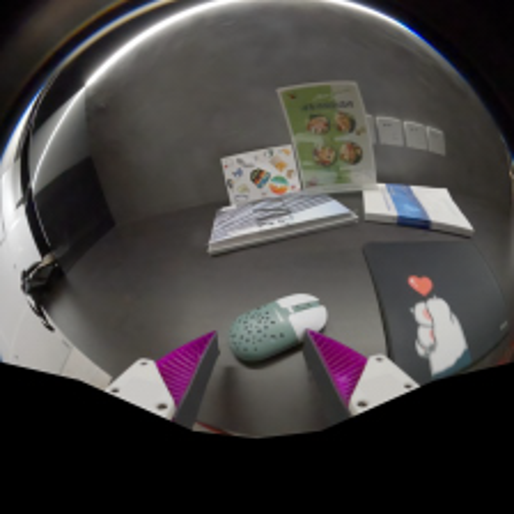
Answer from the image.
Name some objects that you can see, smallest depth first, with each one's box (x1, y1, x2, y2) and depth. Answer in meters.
1. green and white computer mouse: [229, 294, 328, 363]; 0.171 m
2. white wall socket: [376, 117, 404, 147]; 0.394 m
3. green menu brochure: [278, 80, 376, 193]; 0.395 m
4. white card with stickers: [220, 145, 301, 204]; 0.545 m

